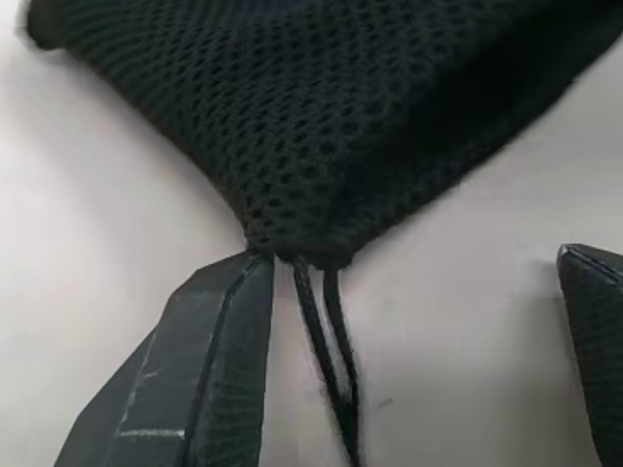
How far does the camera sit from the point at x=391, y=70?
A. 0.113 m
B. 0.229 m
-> A. 0.113 m
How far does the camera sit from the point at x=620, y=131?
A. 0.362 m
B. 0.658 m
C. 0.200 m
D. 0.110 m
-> D. 0.110 m
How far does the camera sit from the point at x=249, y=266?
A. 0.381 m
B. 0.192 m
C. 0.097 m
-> C. 0.097 m
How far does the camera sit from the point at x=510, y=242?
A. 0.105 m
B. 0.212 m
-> A. 0.105 m
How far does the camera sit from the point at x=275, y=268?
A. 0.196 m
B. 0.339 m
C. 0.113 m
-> C. 0.113 m
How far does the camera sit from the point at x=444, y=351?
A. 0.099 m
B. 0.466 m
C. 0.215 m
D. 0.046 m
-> A. 0.099 m
